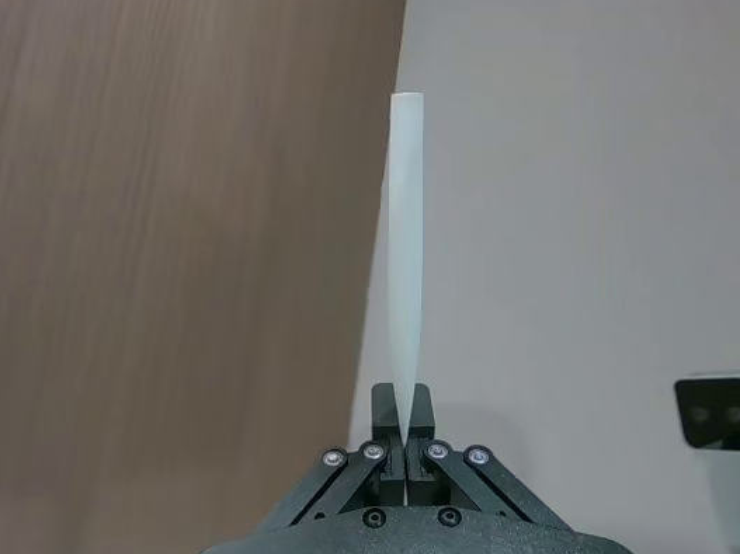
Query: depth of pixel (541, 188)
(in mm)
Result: 646
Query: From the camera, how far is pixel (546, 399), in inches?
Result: 24.1
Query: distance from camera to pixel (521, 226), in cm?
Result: 65.2
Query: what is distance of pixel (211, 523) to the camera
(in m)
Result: 0.558
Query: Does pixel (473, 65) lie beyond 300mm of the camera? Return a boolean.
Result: true
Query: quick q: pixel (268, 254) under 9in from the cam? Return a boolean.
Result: false
